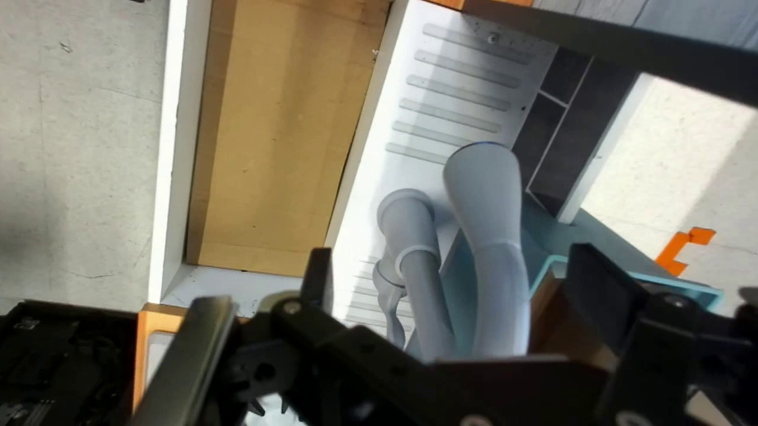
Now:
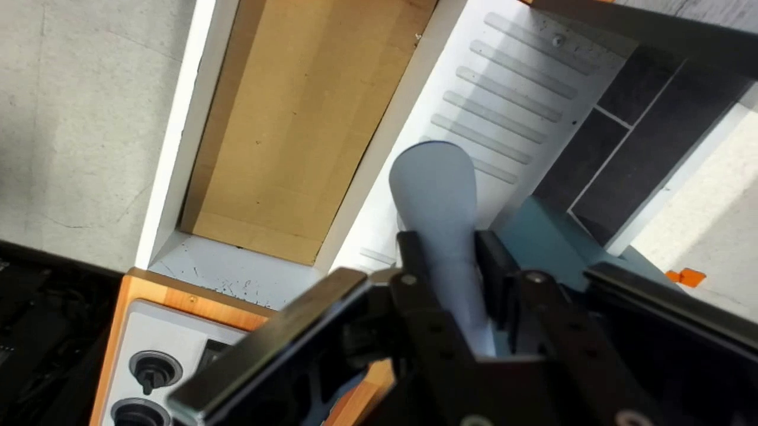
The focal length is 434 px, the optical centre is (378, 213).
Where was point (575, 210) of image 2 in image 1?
[532, 188]
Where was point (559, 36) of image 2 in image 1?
[493, 34]
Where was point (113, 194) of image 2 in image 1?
[127, 240]
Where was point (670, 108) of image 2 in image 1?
[595, 84]
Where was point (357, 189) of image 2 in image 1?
[342, 200]
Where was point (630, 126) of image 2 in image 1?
[566, 105]
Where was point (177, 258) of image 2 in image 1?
[187, 289]
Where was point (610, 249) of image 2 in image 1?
[561, 219]
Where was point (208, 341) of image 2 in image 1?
hidden
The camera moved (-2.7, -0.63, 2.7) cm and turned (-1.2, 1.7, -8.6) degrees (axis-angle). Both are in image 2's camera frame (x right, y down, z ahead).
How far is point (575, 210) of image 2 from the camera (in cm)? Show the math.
Same point in image 1: (532, 188)
Lens distortion: small
Corrected for the turn = (532, 188) rotated by (1.2, -1.7, 8.6) degrees = (520, 201)
Parallax in x = 520 - 575 = -55 px
Pixels from centre = 520 - 378 = 142 px
Depth = (focal length × move right - pixels from centre × move ahead) / parallax = (434 × (-2.7) - 142 × 2.7) / (-55) = (-1171.8 - 383.4) / (-55) = -1555.2 / (-55) = 28.3 cm
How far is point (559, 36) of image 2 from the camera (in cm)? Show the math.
Same point in image 1: (493, 34)
Lens distortion: small
Corrected for the turn = (493, 34) rotated by (1.2, -1.7, 8.6) degrees = (506, 43)
Parallax in x = 506 - 559 = -53 px
Pixels from centre = 506 - 378 = 128 px
Depth = (focal length × move right - pixels from centre × move ahead) / parallax = (434 × (-2.7) - 128 × 2.7) / (-53) = (-1171.8 - 345.6) / (-53) = -1517.4 / (-53) = 28.6 cm
